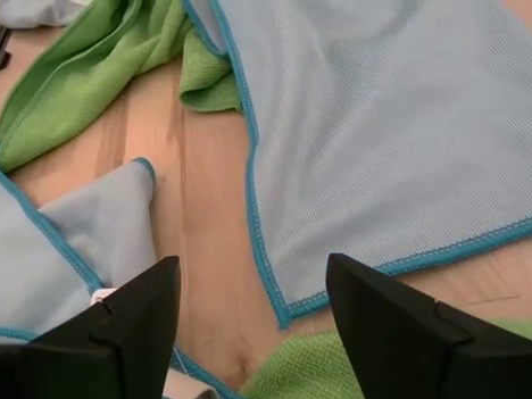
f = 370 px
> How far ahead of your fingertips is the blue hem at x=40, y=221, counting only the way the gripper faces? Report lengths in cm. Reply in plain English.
For the fingertips to be even with the blue hem at x=40, y=221, the arm must advance 13 cm.
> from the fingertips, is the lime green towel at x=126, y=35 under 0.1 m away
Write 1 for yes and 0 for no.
0
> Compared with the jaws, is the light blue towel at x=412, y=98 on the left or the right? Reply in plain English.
To center on the light blue towel at x=412, y=98, the arm must translate right.
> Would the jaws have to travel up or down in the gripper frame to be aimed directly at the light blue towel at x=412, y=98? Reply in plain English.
In the end effector's frame, the vertical direction toward the light blue towel at x=412, y=98 is up.
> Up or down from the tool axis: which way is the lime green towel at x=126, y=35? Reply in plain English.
In the gripper's own frame, the vertical direction toward the lime green towel at x=126, y=35 is up.
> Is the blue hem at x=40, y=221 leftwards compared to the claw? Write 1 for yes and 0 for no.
1
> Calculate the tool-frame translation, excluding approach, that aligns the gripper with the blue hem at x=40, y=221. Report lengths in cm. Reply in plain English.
Aligning the claw with the blue hem at x=40, y=221 in the gripper's frame takes 13 cm left and 4 cm down.
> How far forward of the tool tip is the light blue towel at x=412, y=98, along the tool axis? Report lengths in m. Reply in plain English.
The gripper's remaining advance to be level with the light blue towel at x=412, y=98 is 0.12 m.
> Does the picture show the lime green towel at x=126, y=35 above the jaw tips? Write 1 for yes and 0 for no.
1.
